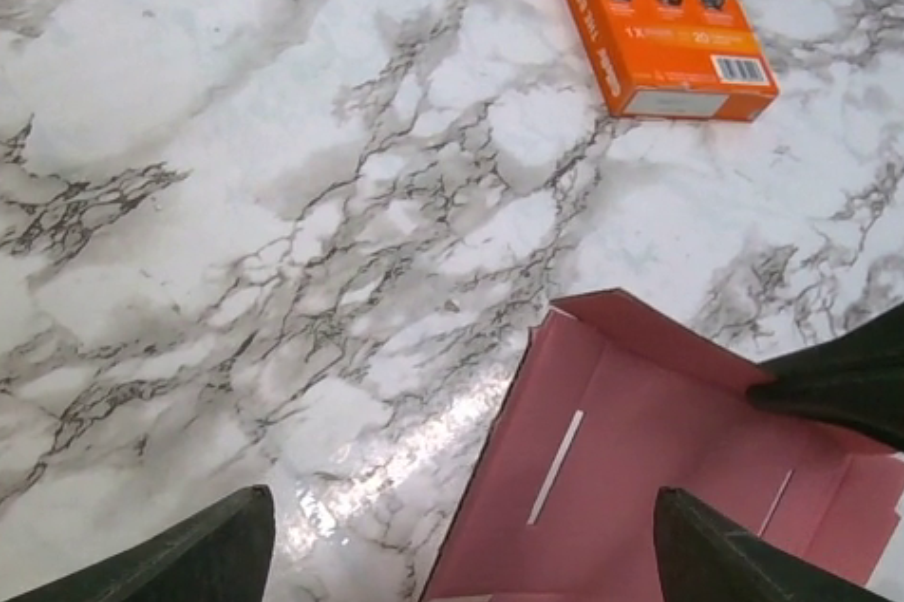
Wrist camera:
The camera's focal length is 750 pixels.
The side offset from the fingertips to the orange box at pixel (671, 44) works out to 0.100 metres to the right.
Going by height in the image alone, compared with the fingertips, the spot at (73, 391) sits higher.
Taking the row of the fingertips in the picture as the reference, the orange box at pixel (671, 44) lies above it.
